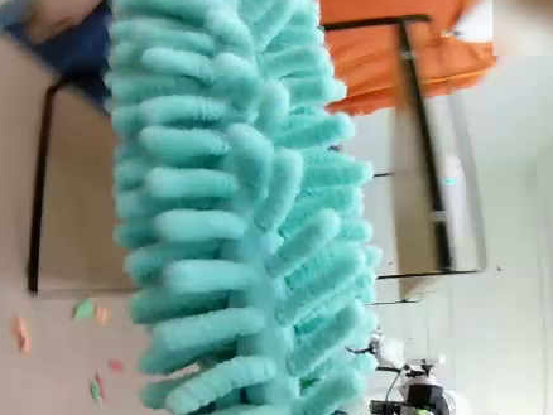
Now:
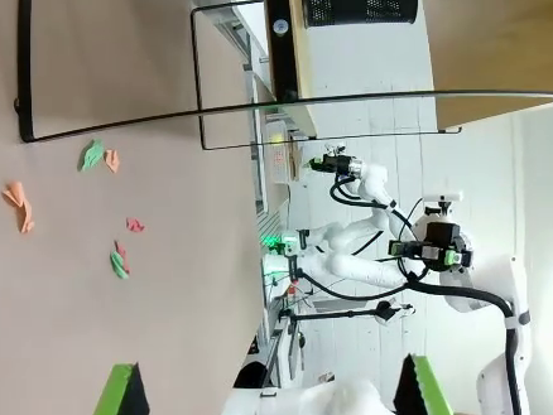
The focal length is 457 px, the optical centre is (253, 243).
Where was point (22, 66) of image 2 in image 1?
[33, 240]
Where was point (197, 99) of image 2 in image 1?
hidden
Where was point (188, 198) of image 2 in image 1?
hidden
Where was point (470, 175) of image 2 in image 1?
[500, 337]
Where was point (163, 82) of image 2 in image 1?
hidden
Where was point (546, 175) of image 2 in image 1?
out of view
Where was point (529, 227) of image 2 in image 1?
out of view
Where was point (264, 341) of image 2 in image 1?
out of view
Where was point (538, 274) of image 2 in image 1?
out of view
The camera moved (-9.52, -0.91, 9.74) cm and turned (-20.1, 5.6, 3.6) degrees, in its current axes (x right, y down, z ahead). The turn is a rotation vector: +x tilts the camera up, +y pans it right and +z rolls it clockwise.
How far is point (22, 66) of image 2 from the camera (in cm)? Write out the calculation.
Same point in image 1: (33, 240)
Lens distortion: too large to triangulate
Depth by eye ~ 23.3 cm
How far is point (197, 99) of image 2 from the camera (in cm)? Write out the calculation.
Same point in image 1: hidden, so can't triangulate
Depth by eye ~ 60.1 cm
